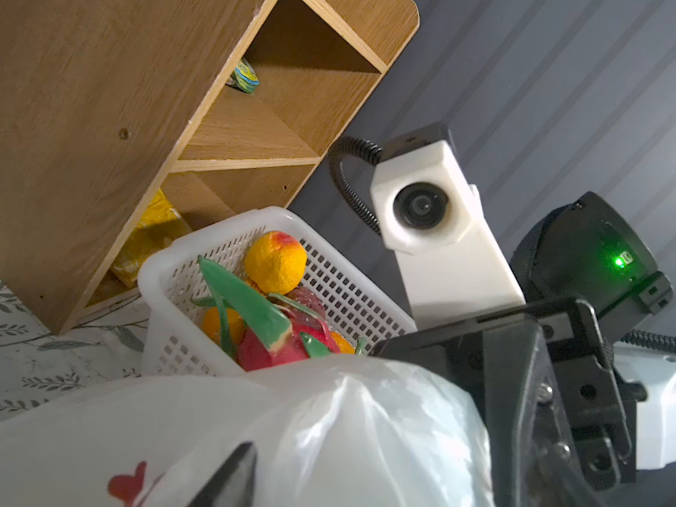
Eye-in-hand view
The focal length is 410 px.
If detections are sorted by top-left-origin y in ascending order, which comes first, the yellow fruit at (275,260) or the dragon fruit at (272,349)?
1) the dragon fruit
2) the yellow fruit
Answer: 2) the yellow fruit
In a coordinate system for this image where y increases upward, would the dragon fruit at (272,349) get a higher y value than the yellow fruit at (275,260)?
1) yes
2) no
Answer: 2) no
